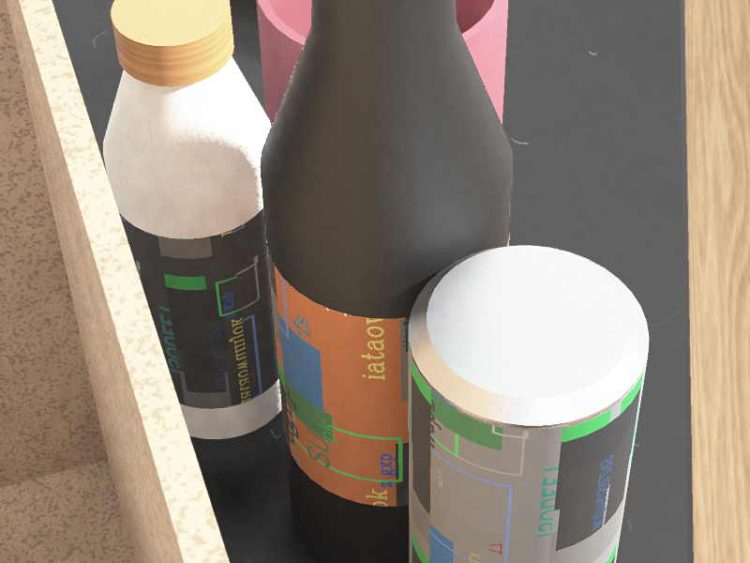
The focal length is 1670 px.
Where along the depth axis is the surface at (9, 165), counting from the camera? approx. 41.5 centimeters
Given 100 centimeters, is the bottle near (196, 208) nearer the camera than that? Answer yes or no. yes
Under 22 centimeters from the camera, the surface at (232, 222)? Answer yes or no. no
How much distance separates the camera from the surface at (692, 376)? approx. 168.0 centimeters
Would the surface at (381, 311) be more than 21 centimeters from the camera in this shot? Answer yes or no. yes
